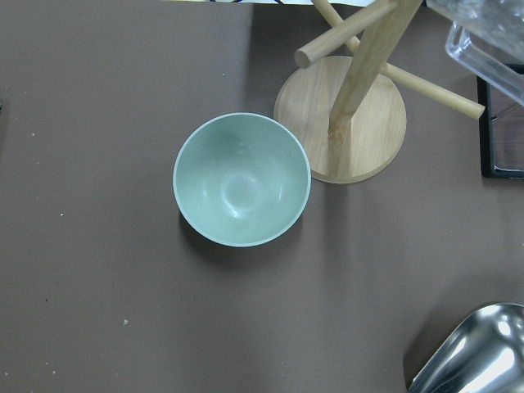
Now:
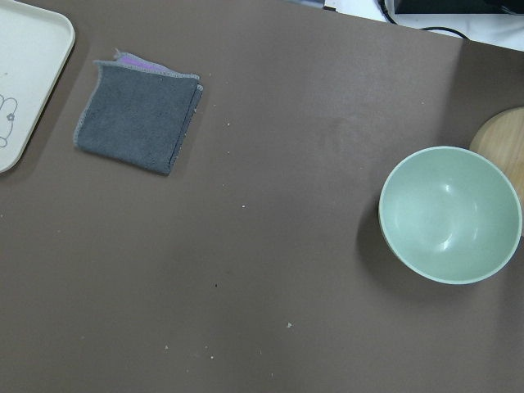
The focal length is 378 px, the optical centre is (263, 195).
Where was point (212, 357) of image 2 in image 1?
[54, 372]
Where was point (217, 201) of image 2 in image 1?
[34, 216]
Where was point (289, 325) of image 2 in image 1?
[126, 322]
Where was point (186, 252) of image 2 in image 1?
[10, 274]
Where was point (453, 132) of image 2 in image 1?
[257, 97]
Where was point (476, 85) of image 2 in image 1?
[273, 47]
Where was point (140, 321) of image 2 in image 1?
out of view
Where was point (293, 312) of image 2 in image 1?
[128, 308]
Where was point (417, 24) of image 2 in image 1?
out of view
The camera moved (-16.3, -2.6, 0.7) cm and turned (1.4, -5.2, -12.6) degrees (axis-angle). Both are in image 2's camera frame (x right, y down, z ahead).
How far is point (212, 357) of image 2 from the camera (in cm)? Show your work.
Match in image 1: (54, 372)
Lens distortion: small
Corrected for the turn = (54, 372) rotated by (-1.4, 5.2, 12.6) degrees = (62, 330)
Parallax in x = 62 - 212 = -150 px
Pixels from centre = 62 - 263 = -201 px
Depth = (focal length * move right - pixels from centre * move ahead) / parallax = (378 * (-16.3) - (-201) * 0.7) / (-150) = (-6161.4 - (-140.7)) / (-150) = -6020.7 / (-150) = 40.1 cm
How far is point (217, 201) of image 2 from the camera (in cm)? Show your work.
Match in image 1: (34, 216)
Lens distortion: small
Corrected for the turn = (34, 216) rotated by (-1.4, 5.2, 12.6) degrees = (78, 180)
Parallax in x = 78 - 217 = -139 px
Pixels from centre = 78 - 263 = -185 px
Depth = (focal length * move right - pixels from centre * move ahead) / parallax = (378 * (-16.3) - (-185) * 0.7) / (-139) = (-6161.4 - (-129.5)) / (-139) = -6031.9 / (-139) = 43.4 cm
